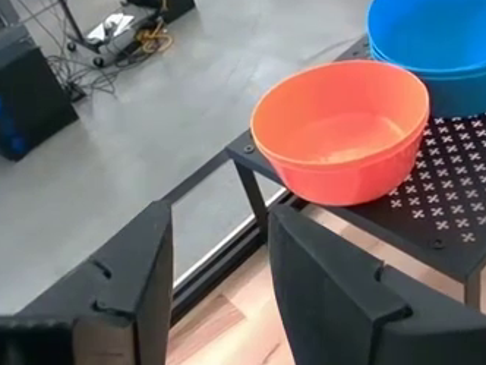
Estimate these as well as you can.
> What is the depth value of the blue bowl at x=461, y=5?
~389 millimeters
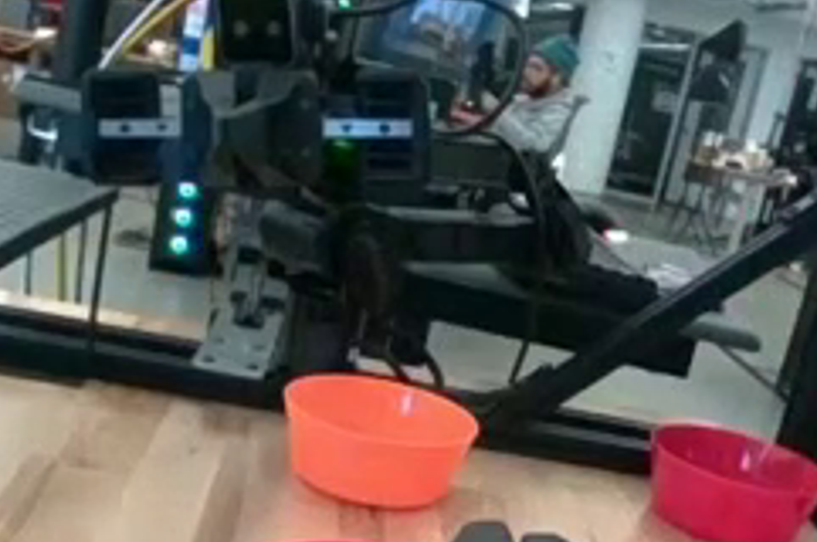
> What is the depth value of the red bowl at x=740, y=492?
~658 millimeters
